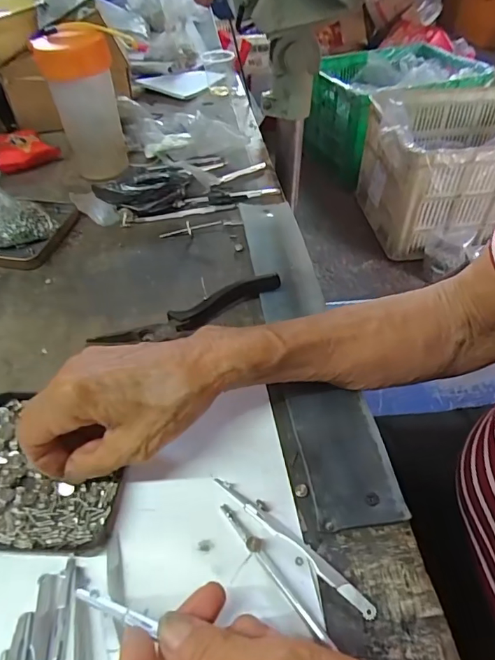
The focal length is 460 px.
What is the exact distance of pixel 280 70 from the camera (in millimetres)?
598

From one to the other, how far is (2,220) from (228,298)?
24.7 centimetres

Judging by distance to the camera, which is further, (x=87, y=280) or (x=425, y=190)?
(x=425, y=190)

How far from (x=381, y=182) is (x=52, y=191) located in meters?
1.32

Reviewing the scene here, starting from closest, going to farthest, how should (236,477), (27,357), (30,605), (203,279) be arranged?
(30,605), (236,477), (27,357), (203,279)

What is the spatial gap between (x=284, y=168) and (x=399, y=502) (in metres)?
0.60

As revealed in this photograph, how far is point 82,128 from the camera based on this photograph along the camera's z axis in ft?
1.70

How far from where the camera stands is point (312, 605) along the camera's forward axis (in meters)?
0.22

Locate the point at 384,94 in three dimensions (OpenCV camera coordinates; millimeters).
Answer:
(483, -831, 1632)

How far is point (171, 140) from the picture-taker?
528 millimetres

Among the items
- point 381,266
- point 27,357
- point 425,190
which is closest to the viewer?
point 27,357

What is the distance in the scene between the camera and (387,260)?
1.55 meters

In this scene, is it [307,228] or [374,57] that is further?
[374,57]

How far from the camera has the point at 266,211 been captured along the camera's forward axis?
0.48 meters

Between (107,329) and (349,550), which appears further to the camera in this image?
(107,329)

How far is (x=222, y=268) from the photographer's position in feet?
1.37

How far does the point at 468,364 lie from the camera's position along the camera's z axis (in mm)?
327

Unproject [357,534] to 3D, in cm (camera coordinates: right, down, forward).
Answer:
(5.9, 11.0, 24.8)

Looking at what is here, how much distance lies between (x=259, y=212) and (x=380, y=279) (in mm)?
1090

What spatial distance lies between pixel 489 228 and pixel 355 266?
1.369 feet

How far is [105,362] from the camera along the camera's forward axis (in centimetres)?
24.0

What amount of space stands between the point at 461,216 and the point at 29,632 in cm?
150.7

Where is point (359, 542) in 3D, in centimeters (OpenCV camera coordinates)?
(5.9, 11.3, 24.5)
